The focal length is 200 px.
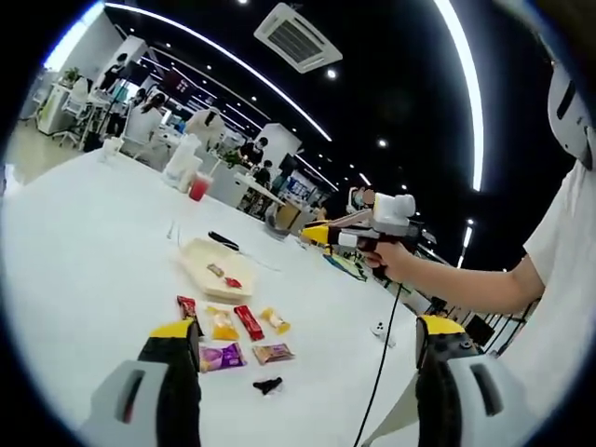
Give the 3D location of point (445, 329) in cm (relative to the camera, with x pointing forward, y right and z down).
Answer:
(7.5, 7.6, 5.3)

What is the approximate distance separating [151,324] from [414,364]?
0.88m

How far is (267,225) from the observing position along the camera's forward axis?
3.600 ft

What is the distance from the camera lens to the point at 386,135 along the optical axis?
3.26 meters

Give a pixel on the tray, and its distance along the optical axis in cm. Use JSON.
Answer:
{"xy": [198, 263], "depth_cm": 43.7}

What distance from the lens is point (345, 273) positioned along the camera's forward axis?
139.7cm

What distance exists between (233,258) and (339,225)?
34.5 centimetres

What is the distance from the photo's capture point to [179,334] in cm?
7.6

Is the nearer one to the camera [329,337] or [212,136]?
[329,337]

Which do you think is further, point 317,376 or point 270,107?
point 270,107

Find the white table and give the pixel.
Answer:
[84,251]

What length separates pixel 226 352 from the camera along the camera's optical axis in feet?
0.82

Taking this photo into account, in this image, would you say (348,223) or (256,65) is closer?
(348,223)

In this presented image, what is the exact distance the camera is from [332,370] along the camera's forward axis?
1.203ft

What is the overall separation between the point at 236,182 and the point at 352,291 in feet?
7.73

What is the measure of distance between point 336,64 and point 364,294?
300.3 cm

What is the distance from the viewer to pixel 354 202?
1.85 m

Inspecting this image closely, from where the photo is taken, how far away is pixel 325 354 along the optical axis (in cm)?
41.3

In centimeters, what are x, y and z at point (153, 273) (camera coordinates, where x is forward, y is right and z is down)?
(29.9, -29.9, 8.7)
